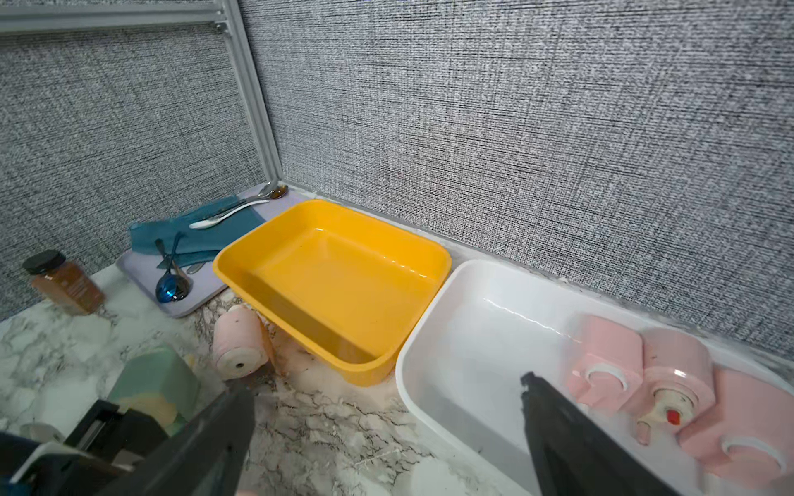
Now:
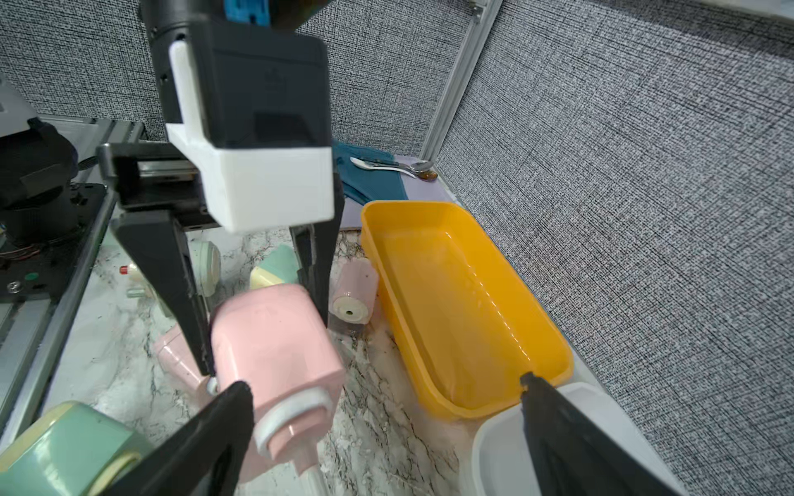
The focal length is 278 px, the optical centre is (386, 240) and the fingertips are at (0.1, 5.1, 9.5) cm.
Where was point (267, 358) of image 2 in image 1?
out of view
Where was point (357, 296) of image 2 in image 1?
[237, 344]
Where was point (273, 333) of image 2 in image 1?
out of view
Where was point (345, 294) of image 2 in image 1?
[223, 352]
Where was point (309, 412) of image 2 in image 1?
out of view
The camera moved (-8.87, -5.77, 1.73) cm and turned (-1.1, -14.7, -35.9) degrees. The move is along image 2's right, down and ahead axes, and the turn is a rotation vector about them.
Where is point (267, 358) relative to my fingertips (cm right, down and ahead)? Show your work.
Match in image 1: out of view, so can't triangulate
Estimated depth ≈ 12.7 cm
Right of the camera ≈ -5.5 cm
Down from the camera ≈ 5.0 cm
From the fingertips = (right, down, depth) − fingertips = (-5.5, 5.0, 12.7) − (0.1, 5.1, 9.5) = (-5.6, -0.1, 3.2) cm
Between the fingers? no
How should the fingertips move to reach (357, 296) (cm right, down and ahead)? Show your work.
Match in image 1: (237, 344)
Lens distortion: small
Without the rotation = (237, 344) rotated by (1.1, 14.7, 35.9) degrees = (290, 253)
Parallax in x = 290 − 357 = -67 px
Pixels from centre = 290 − 386 = -96 px
Depth = (focal length × move right − pixels from centre × move ahead) ÷ parallax = (278 × (-8.87) − (-96) × 1.73) ÷ (-67) = (-2465.86 − (-166.08)) ÷ (-67) = -2299.78 ÷ (-67) = 34.3 cm
Right of the camera ≈ -3.6 cm
Down from the camera ≈ 6.4 cm
From the fingertips = (right, down, depth) − fingertips = (-3.6, 6.4, 34.3) − (0.1, 5.1, 9.5) = (-3.7, 1.3, 24.8) cm
Between the fingers? no
